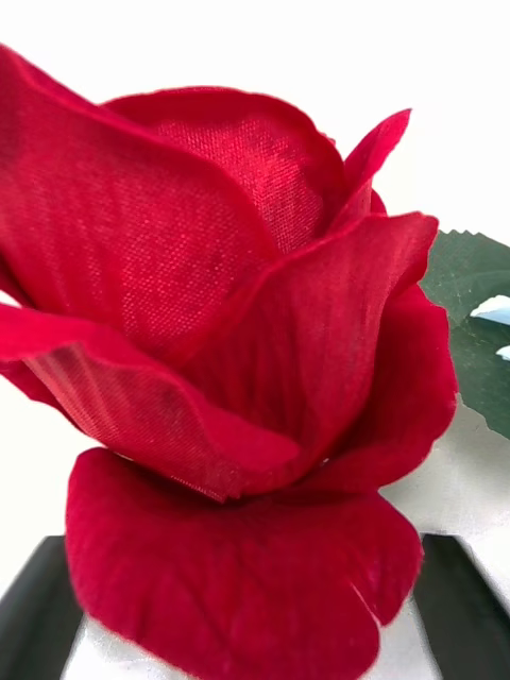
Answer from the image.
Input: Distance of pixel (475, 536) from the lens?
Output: 11.9cm.
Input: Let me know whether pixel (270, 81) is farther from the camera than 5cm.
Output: Yes.
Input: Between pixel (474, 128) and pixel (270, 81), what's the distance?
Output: 5.8cm.
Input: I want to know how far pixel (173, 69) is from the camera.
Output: 10.5cm.
